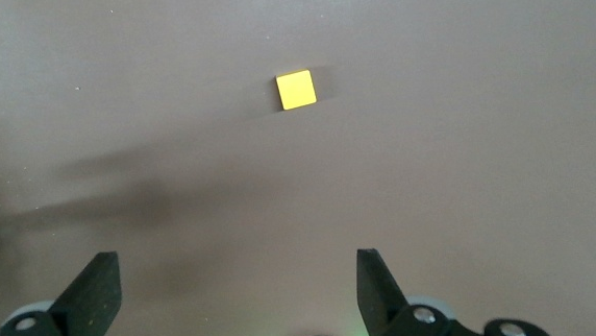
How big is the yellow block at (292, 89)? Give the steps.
Physical size ≈ 5.1 cm
Opposite edges: (279, 93), (313, 85)
Size in the image = √((313 − 279)² + (93 − 85)²) = 35 px
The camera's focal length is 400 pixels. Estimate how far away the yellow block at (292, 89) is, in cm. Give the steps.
Distance from the camera = focal length × physical size ÷ size in the image = 400 × 5.1 ÷ 35 = 58.3 cm
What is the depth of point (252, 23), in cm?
63.0
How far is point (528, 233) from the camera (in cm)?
68.6
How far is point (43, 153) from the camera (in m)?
0.67
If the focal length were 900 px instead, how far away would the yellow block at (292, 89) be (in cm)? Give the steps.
Distance from the camera = focal length × physical size ÷ size in the image = 900 × 5.1 ÷ 35 = 131.1 cm
